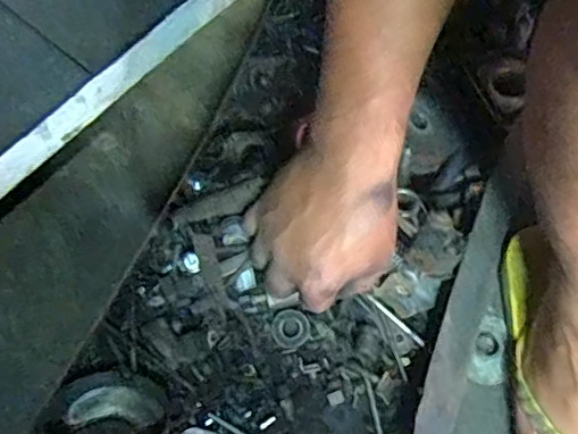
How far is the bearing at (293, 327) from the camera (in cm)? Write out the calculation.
Opposite edges: (290, 308), (290, 350)
Real size ≈ 3.5 cm
Size in the image = 350 − 308 = 42 px
Focal length ≈ 670 px
Distance = focal length × real size ÷ size in the image = 670 × 3.5 ÷ 42 = 55.8 cm
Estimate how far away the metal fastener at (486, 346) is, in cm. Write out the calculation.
Opposite edges: (488, 305), (486, 386)
Real size ≈ 7.0 cm
Size in the image = √((488 − 486)² + (386 − 305)²) = 81 px
Distance = focal length × real size ÷ size in the image = 670 × 7.0 ÷ 81 = 57.9 cm
